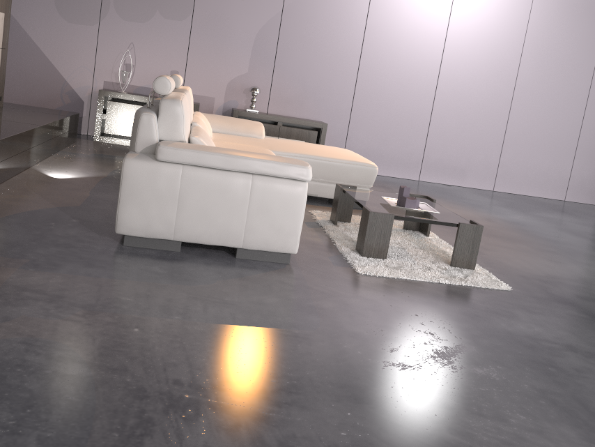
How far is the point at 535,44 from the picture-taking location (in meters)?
7.48

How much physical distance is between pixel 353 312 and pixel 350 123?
16.3 feet

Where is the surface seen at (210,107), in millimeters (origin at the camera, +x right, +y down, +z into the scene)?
(-1016, -1343, 7079)

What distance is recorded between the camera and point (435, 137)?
24.9ft

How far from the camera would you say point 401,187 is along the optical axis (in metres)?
3.92

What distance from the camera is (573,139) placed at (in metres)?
7.86

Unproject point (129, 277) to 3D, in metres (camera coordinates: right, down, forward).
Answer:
(-0.72, 0.23, 2.67)

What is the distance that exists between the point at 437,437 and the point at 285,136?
5.33m

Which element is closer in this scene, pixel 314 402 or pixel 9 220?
pixel 314 402

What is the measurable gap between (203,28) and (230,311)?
5133mm

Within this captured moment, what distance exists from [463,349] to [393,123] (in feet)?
17.3

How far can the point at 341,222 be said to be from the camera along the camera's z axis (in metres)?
4.42

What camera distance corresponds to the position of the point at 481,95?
753 cm

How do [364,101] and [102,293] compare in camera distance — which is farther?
[364,101]

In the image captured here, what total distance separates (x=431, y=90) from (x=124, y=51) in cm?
364

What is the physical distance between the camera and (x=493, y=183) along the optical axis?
7.83 m

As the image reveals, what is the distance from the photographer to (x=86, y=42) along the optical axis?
264 inches

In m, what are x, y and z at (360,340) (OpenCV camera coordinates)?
(0.24, 0.45, 2.40)

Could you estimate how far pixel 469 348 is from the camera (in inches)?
98.8

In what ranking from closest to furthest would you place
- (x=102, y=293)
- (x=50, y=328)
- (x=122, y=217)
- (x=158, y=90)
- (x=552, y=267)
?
(x=50, y=328)
(x=102, y=293)
(x=122, y=217)
(x=158, y=90)
(x=552, y=267)

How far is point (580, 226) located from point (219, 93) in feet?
13.4

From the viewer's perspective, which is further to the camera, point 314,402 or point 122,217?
point 122,217

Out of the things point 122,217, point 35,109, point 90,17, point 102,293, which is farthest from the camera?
point 90,17
